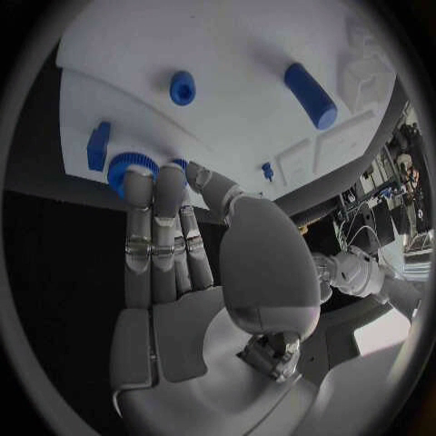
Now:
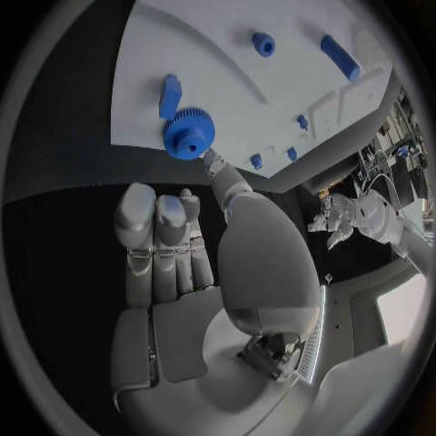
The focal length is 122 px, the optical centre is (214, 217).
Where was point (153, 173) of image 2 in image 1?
[109, 202]
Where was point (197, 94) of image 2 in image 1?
[135, 139]
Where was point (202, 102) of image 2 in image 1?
[141, 147]
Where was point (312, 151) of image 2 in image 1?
[285, 196]
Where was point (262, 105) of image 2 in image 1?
[214, 152]
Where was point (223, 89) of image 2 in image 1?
[162, 135]
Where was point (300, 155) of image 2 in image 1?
[270, 200]
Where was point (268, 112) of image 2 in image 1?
[223, 159]
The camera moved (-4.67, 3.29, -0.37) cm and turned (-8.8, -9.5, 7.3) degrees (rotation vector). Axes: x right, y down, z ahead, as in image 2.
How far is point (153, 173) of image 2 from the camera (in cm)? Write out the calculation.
Match in image 1: (109, 202)
Lens distortion: too large to triangulate
Estimated depth ≈ 18.2 cm
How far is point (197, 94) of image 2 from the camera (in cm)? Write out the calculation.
Match in image 1: (135, 139)
Lens distortion: too large to triangulate
Estimated depth ≈ 9.0 cm
